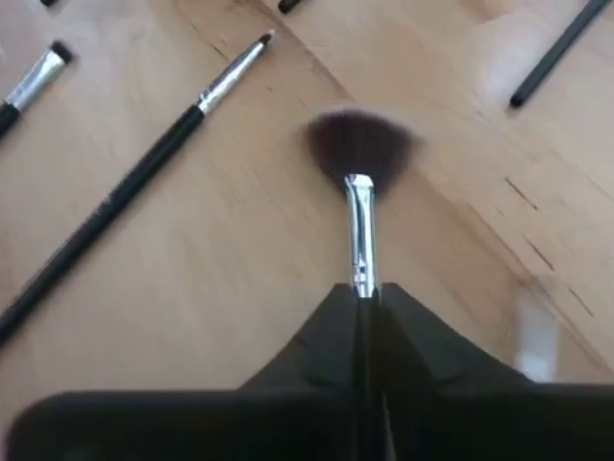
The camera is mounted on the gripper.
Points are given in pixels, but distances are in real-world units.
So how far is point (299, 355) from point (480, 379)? Around 28 millimetres
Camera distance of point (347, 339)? Around 74 millimetres
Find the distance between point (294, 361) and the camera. Around 65 millimetres
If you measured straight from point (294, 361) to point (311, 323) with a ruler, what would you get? Around 15 millimetres
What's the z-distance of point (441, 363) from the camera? Around 65 millimetres
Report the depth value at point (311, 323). Around 80 millimetres
